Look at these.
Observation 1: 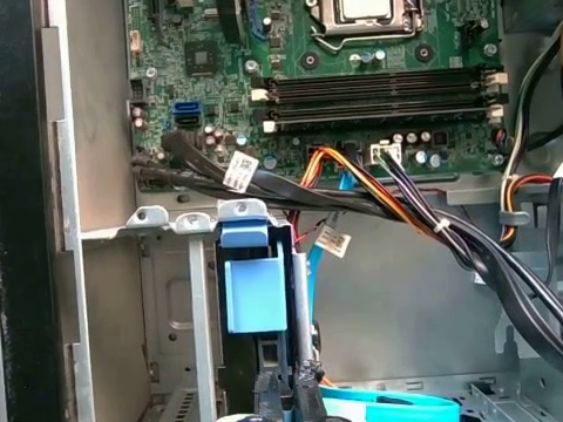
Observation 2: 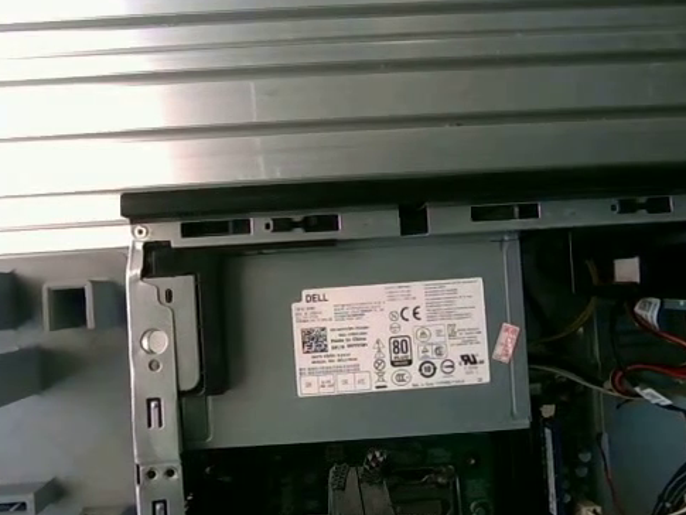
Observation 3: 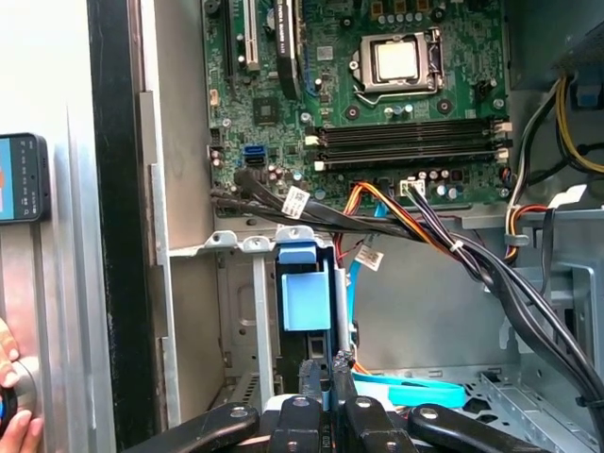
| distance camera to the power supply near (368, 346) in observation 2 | 22.3cm |
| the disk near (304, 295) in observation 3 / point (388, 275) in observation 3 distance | 17.3cm |
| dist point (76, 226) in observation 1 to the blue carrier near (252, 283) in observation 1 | 6.4cm |
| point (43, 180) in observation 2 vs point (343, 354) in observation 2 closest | point (343, 354) in observation 2 |
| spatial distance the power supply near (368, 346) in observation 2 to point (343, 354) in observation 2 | 1.1cm |
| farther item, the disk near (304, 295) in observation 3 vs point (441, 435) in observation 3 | the disk near (304, 295) in observation 3 |
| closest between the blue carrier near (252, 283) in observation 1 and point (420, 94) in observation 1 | the blue carrier near (252, 283) in observation 1 |
